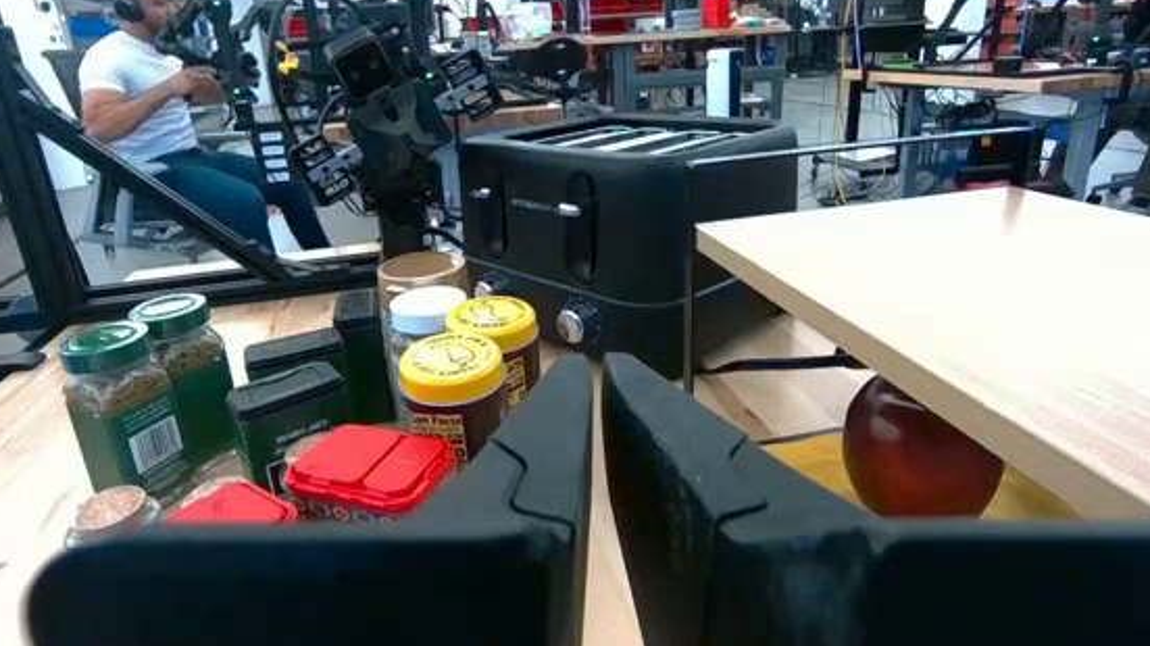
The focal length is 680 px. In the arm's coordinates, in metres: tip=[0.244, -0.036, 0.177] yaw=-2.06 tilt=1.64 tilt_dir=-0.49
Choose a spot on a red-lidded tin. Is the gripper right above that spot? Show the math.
Red-lidded tin: pixel (369, 474)
Where the gripper would land: (601, 613)
Gap right in the picture ≈ -0.083 m
Gap up in the picture ≈ 0.145 m
Picture right, in the arm's axes = (cos(yaw), sin(yaw)) = (cos(-2.06), sin(-2.06)) = (-0.470, -0.883)
Picture up, in the arm's axes = (-sin(yaw), cos(yaw)) = (0.883, -0.470)
Move = gap right × picture right + gap up × picture up = -0.083 × (-0.470, -0.883) + 0.145 × (0.883, -0.470) = (0.167, 0.005) m
New position = tip + move = (0.244, -0.036) + (0.167, 0.005) = (0.411, -0.031) m
Distance to move = √(0.167² + 0.005²) = 0.167 m
Lined up (within 0.02 m)? 0.167 ≥ 0.02, so no
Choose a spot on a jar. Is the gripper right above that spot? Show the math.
Jar: pixel (453, 369)
Where the gripper would land: (601, 613)
Gap right in the picture ≈ -0.050 m
Gap up in the picture ≈ 0.186 m
Picture right, in the arm's axes = (cos(yaw), sin(yaw)) = (cos(-2.06), sin(-2.06)) = (-0.470, -0.883)
Picture up, in the arm's axes = (-sin(yaw), cos(yaw)) = (0.883, -0.470)
Move = gap right × picture right + gap up × picture up = -0.050 × (-0.470, -0.883) + 0.186 × (0.883, -0.470) = (0.188, -0.043) m
New position = tip + move = (0.244, -0.036) + (0.188, -0.043) = (0.432, -0.079) m
Distance to move = √(0.188² + (-0.043)²) = 0.193 m
Lined up (within 0.02 m)? 0.193 ≥ 0.02, so no
